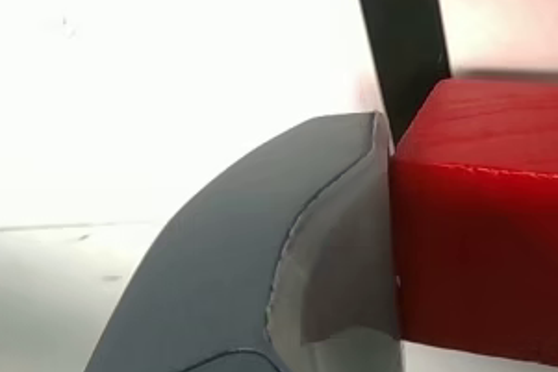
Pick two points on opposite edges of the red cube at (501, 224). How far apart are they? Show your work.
Physical size ≈ 5.5 cm
Endpoints: (484, 354), (522, 81)
Size in pixels = √((522 - 484)² + (354 - 81)²) = 276 px
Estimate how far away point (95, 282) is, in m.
0.23
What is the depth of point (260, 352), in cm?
7.5
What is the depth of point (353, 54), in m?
0.17
